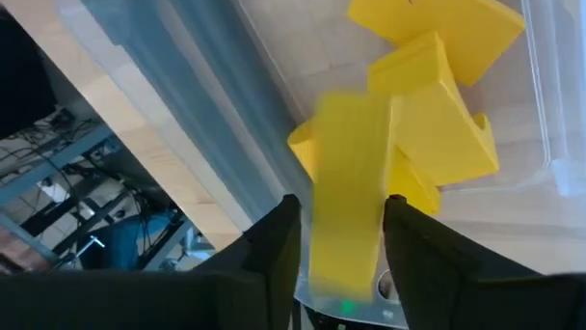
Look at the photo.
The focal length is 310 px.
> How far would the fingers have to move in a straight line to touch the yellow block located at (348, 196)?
roughly 0.010 meters
